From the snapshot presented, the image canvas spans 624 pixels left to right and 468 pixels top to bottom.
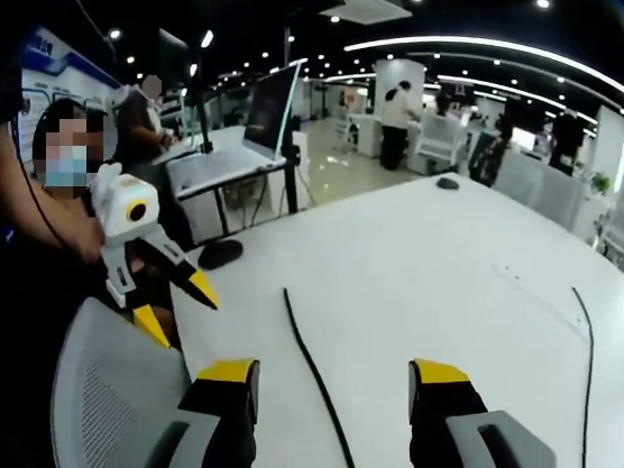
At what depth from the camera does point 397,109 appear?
9.420 ft

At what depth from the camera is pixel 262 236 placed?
55.2 cm

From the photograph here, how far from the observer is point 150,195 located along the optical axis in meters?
0.215

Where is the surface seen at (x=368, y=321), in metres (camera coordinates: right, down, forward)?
(0.085, 0.131, 0.333)

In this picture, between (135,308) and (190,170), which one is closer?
(135,308)

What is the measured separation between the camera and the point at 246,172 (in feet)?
1.719

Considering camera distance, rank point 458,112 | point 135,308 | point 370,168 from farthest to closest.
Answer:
point 370,168 > point 458,112 > point 135,308

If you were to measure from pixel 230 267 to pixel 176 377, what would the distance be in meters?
0.248

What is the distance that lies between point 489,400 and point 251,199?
242.6 centimetres

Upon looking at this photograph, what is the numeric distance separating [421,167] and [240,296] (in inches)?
135.38

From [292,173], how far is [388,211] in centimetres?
31.5

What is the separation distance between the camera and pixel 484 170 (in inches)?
76.47

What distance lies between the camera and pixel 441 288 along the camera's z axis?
377 mm

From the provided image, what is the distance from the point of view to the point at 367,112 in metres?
4.943

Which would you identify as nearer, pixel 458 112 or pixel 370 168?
pixel 458 112

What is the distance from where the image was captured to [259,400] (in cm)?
23.3

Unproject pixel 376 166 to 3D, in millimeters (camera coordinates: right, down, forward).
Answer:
(1032, -1101, 3649)

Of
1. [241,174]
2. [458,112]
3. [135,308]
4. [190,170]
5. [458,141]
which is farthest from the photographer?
[458,112]

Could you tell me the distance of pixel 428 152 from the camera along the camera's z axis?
8.200 ft

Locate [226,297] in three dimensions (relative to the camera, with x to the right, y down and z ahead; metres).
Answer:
(-0.151, 0.110, 0.386)

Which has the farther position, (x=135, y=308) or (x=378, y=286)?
(x=378, y=286)

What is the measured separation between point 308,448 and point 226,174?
1.746 feet

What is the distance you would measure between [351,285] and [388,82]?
5.909 metres
